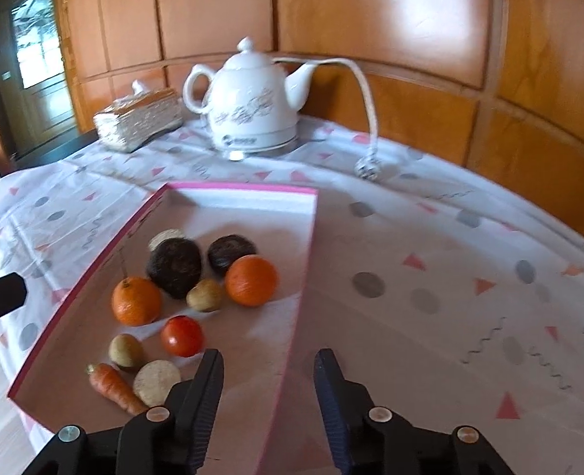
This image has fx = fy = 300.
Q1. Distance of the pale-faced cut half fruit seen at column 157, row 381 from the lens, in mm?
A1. 154 mm

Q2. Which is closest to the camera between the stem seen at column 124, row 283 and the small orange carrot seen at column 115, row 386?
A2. The small orange carrot

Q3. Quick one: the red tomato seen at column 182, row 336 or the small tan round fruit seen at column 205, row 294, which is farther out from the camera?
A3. The small tan round fruit

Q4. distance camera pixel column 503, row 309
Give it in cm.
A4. 24.4 cm

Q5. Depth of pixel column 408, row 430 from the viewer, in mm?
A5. 64 mm

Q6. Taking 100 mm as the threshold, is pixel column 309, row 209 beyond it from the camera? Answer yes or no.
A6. Yes

